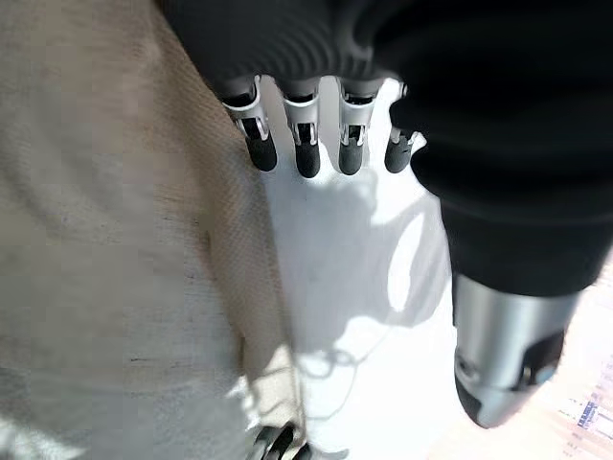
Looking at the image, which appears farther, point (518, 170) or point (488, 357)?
point (488, 357)

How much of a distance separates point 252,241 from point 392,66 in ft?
0.415

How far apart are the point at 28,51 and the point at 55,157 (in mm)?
46

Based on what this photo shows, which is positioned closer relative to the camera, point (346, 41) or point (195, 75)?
point (346, 41)

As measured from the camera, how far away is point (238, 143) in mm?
152

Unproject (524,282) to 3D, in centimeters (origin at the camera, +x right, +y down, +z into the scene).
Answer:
(4.3, 0.7, 6.2)

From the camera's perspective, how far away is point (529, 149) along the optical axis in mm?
47

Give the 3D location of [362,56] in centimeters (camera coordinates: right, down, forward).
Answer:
(1.0, -3.9, 6.1)

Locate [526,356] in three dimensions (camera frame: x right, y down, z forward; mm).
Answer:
(51, 26, 72)

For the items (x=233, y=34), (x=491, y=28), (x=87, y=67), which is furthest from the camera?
(x=87, y=67)

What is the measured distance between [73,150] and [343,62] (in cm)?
14.0

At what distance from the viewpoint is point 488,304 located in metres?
0.069

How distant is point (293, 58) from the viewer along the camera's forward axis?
0.218 feet

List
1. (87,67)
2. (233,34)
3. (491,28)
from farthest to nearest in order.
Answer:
(87,67), (233,34), (491,28)

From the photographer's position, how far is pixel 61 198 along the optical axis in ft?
0.462

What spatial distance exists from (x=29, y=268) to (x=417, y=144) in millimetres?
204

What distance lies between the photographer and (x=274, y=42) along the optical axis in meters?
0.063

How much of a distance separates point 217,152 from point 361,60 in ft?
0.350

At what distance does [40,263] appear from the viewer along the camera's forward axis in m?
0.143

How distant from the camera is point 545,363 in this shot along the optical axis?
0.073 m

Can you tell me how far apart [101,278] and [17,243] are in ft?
0.121

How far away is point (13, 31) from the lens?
0.411ft

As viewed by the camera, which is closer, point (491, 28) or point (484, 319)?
point (491, 28)
